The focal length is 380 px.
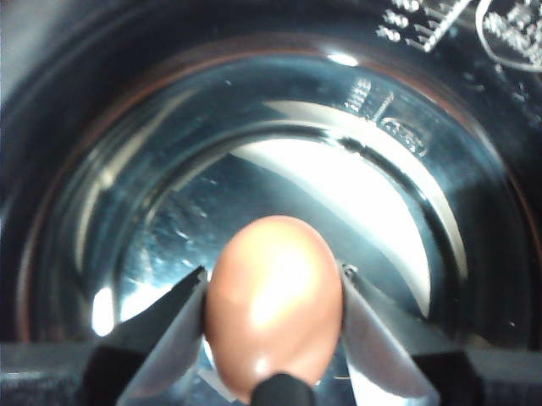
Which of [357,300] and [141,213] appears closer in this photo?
[357,300]

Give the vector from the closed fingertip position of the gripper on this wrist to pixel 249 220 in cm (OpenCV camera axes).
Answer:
(-1.3, -1.8, 3.6)

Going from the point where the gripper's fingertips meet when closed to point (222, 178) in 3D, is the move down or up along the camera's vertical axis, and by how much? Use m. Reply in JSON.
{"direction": "up", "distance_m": 0.036}

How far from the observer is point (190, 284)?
113 mm

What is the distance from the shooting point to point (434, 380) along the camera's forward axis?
3.00 inches

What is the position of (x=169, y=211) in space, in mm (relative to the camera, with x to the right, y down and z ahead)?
(-47, 4, 166)

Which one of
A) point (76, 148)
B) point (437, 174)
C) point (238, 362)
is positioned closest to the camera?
point (238, 362)

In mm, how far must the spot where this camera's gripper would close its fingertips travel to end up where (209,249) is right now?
46

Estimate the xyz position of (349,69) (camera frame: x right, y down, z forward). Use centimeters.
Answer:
(2.3, -4.3, 12.5)

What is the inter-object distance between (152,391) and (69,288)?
0.072 meters

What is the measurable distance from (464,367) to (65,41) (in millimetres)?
113

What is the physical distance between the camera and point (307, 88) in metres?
0.139

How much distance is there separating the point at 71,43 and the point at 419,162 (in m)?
0.122

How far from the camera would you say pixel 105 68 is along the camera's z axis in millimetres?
109

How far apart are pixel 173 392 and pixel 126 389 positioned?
1.26 inches

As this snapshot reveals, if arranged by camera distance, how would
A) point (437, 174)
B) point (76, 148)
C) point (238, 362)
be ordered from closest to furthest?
1. point (238, 362)
2. point (76, 148)
3. point (437, 174)

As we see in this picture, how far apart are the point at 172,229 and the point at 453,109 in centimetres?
11.8

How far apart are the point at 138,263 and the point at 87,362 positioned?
108 millimetres

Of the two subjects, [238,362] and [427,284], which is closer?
[238,362]

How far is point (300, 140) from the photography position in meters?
0.164

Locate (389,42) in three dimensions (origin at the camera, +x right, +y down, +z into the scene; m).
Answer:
(0.031, -0.044, 0.106)

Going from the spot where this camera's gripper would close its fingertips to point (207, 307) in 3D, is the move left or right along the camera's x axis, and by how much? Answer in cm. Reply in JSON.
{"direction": "left", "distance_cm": 2.0}

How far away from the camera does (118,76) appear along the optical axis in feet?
0.373

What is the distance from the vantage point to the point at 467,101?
0.112 metres

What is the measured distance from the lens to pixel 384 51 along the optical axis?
4.35 inches

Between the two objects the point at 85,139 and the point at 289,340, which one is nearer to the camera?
the point at 289,340

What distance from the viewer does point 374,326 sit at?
0.101 metres
